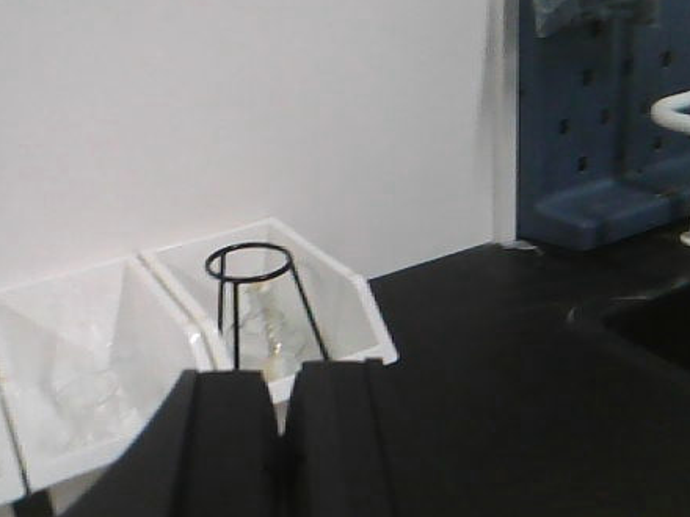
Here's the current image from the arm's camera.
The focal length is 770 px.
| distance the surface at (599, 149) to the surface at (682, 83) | 15.6 cm |
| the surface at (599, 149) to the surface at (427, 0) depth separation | 18.2 cm |
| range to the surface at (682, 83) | 107.3 cm |
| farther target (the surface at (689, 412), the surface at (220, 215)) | the surface at (220, 215) |
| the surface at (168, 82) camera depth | 73.1 cm |
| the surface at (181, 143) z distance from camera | 75.9 cm |
